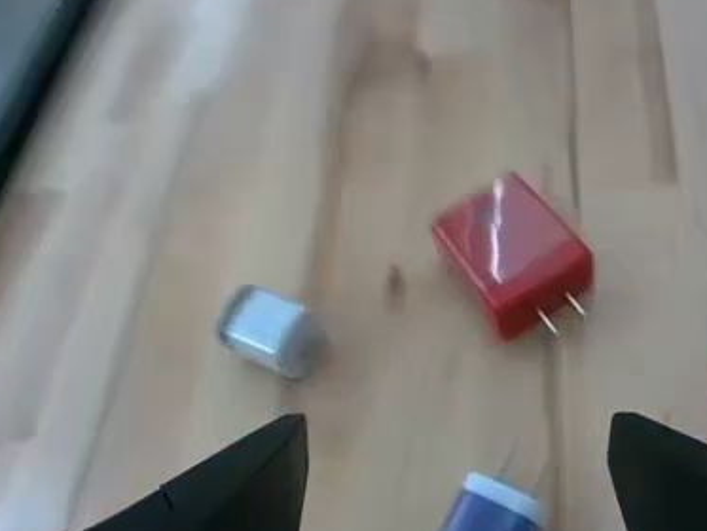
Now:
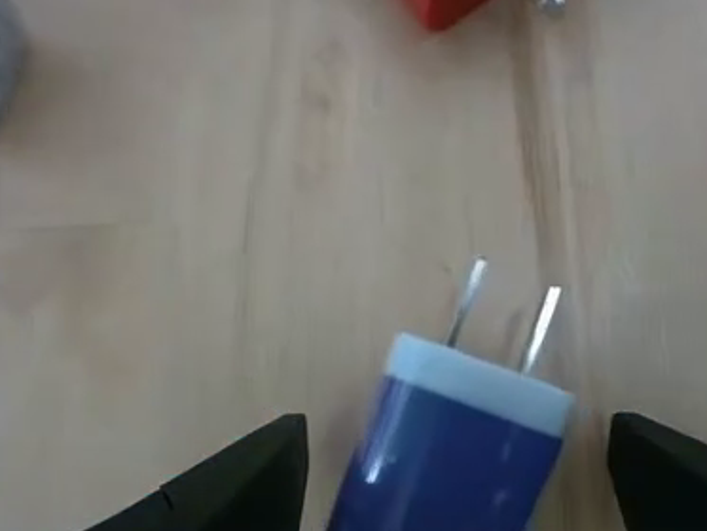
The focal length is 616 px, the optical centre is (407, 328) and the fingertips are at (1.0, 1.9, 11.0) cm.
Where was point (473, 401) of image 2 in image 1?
[500, 502]
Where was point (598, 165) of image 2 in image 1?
[583, 408]
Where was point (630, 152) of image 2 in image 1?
[600, 403]
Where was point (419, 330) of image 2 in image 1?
[481, 472]
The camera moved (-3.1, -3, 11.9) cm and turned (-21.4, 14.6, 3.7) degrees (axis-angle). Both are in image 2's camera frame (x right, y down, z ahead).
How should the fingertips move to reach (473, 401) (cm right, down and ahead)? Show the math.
Match in image 1: (500, 502)
Lens distortion: small
With the camera's turn undone = (500, 502) rotated by (21.4, -14.6, -3.7) degrees = (343, 265)
Shift in y = 265 - 401 = -136 px
Pixels from centre = 265 - 328 = -63 px
Depth = (focal length × move down - pixels from centre × move ahead) / shift = (616 × (-3) - (-63) × 11.9) / (-136) = (-1848 - (-749.7)) / (-136) = -1098.3 / (-136) = 8.1 cm
Right of the camera = (x - centre x) × depth / focal length = (473 - 407) × 8.1 / 616 = 0.9 cm
Down from the camera = (y - centre y) × depth / focal length = (401 - 328) × 8.1 / 616 = 1.0 cm
From the fingertips = (right, down, depth) - fingertips = (0.9, 1.0, 8.1) - (1.0, 1.9, 11.0) = (-0.1, -0.9, -2.9) cm
Would the fingertips close on that exact spot? no
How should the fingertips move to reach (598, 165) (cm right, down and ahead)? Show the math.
Match in image 1: (583, 408)
Lens distortion: small
With the camera's turn undone = (583, 408) rotated by (21.4, -14.6, -3.7) degrees = (419, 168)
Shift in x = 419 - 598 = -179 px
Pixels from centre = 419 - 407 = 12 px
Depth = (focal length × move right - pixels from centre × move ahead) / shift = (616 × (-3.1) - 12 × 11.9) / (-179) = (-1909.6 - 142.8) / (-179) = -2052.4 / (-179) = 11.5 cm
Right of the camera = (x - centre x) × depth / focal length = (598 - 407) × 11.5 / 616 = 3.6 cm
Down from the camera = (y - centre y) × depth / focal length = (165 - 328) × 11.5 / 616 = -3.0 cm
From the fingertips = (right, down, depth) - fingertips = (3.6, -3.0, 11.5) - (1.0, 1.9, 11.0) = (2.6, -4.9, 0.5) cm
Would the fingertips close on that exact spot? no
